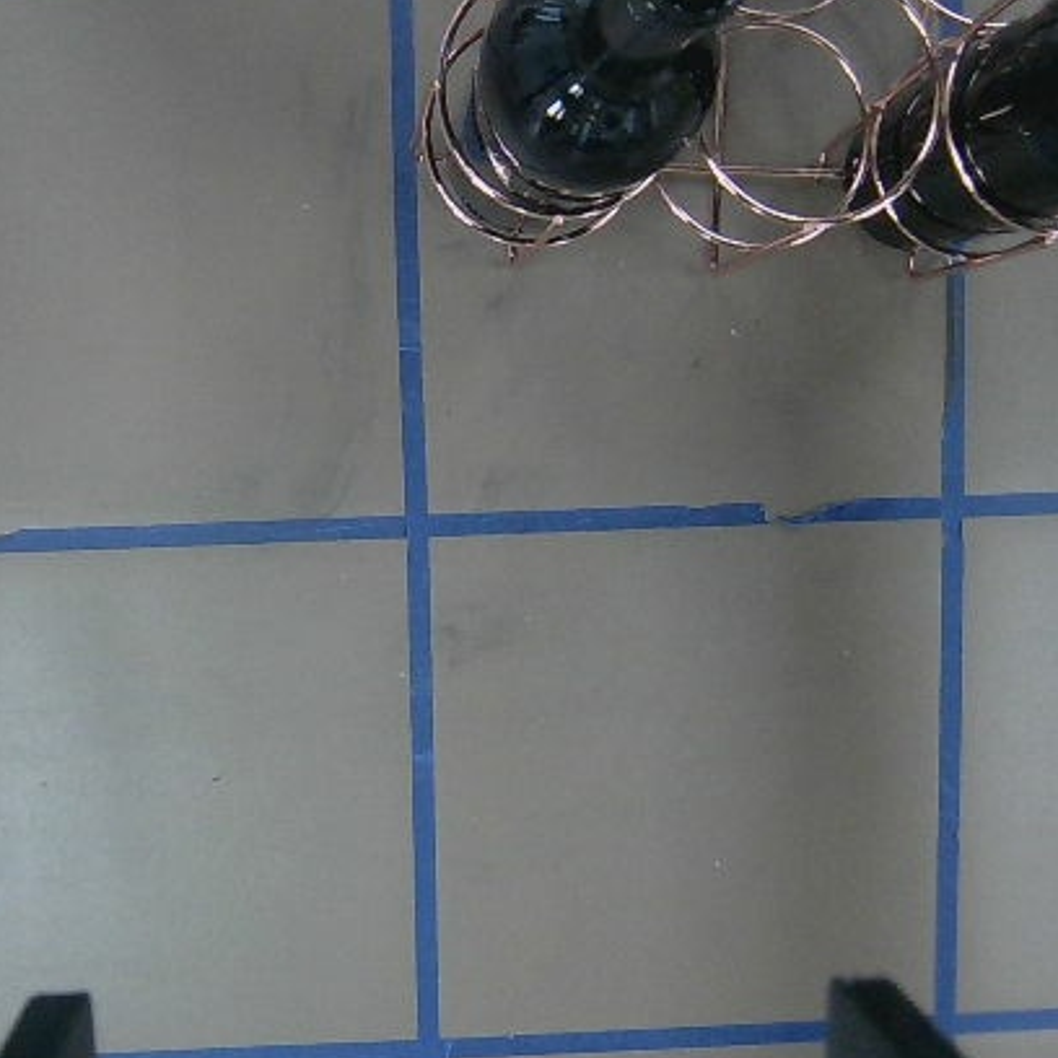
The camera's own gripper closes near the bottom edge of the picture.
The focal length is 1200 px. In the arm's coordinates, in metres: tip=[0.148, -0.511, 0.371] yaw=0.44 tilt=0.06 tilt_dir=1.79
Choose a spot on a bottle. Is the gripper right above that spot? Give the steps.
Bottle: pixel (597, 55)
Spot straight below the gripper: (382, 673)
Offset right in the picture: about 0.057 m
Offset up in the picture: about 0.191 m
Picture right, in the arm's axes = (cos(yaw), sin(yaw)) = (cos(0.44), sin(0.44)) = (0.905, 0.426)
Picture up, in the arm's axes = (-sin(yaw), cos(yaw)) = (-0.426, 0.905)
Move = offset right * picture right + offset up * picture up = 0.057 * (0.905, 0.426) + 0.191 * (-0.426, 0.905) = (-0.030, 0.197) m
Target = tip + move = (0.148, -0.511) + (-0.030, 0.197) = (0.118, -0.314) m
Distance to move = sqrt((-0.030)^2 + 0.197^2) = 0.199 m
Lined up (within 0.02 m)? 0.199 >= 0.02, so no
